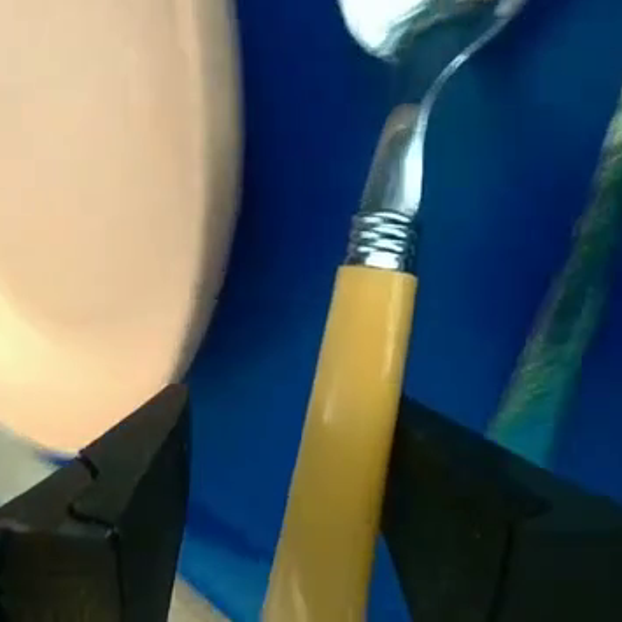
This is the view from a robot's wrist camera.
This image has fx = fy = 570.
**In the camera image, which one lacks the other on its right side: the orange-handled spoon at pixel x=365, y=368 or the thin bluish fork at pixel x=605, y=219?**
the thin bluish fork

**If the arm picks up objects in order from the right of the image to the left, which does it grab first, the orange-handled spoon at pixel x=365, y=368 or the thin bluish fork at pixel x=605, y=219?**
the thin bluish fork

